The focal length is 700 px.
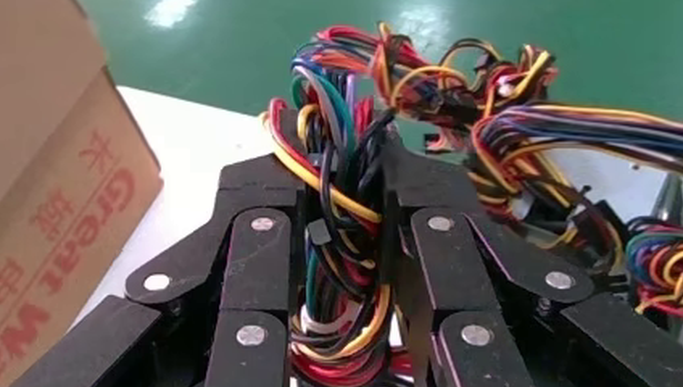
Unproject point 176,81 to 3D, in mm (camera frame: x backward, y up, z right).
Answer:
(-1795, 293, -433)

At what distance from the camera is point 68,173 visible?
19.30 inches

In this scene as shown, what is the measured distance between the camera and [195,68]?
5.959ft

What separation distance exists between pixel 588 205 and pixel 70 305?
0.382 m

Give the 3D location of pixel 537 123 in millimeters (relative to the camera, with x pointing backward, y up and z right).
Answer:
(-329, 33, 89)

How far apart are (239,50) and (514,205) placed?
5.145ft

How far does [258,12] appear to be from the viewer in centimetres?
190.3

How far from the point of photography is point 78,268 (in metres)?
0.525

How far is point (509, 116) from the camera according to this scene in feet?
1.077

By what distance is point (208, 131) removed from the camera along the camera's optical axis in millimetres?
642

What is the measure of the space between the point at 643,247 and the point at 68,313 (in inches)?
16.14

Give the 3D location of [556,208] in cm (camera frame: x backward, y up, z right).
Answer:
(-35.1, -0.7, 10.3)

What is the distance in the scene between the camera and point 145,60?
1.852 m

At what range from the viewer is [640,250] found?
29.4 centimetres

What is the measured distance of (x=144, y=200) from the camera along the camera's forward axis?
1.928 ft
